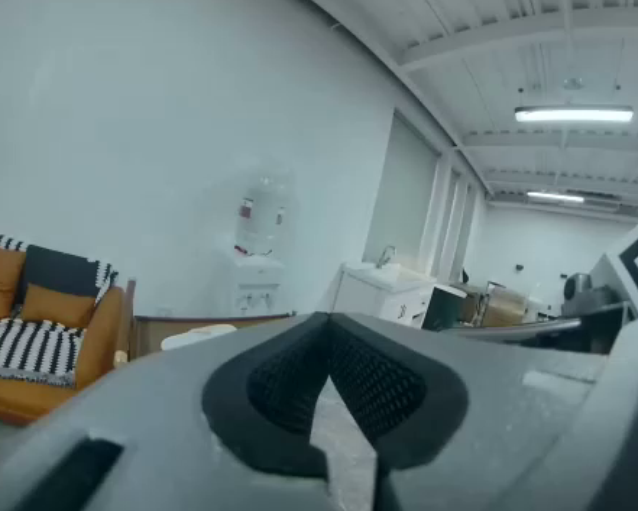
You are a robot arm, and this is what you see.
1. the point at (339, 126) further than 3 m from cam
nope
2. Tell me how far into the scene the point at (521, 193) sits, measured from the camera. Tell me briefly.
About 3.98 m.
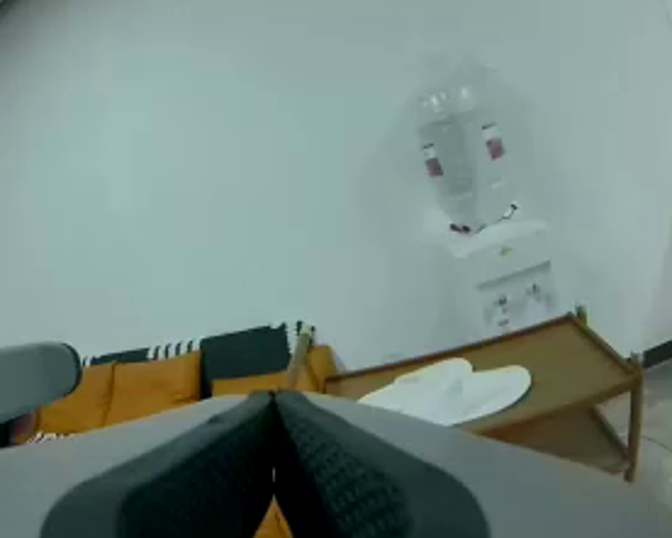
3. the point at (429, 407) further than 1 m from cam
nope
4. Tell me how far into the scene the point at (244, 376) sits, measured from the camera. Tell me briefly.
About 1.49 m.
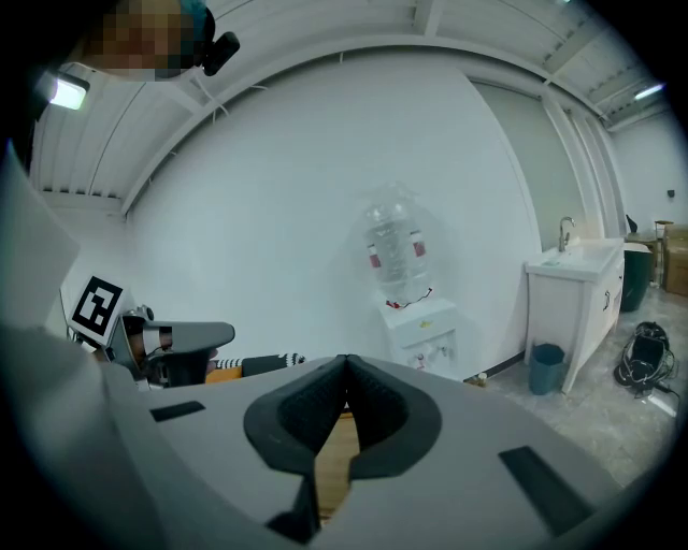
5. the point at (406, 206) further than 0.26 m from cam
yep
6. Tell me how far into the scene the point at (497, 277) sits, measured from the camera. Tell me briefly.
About 0.79 m.
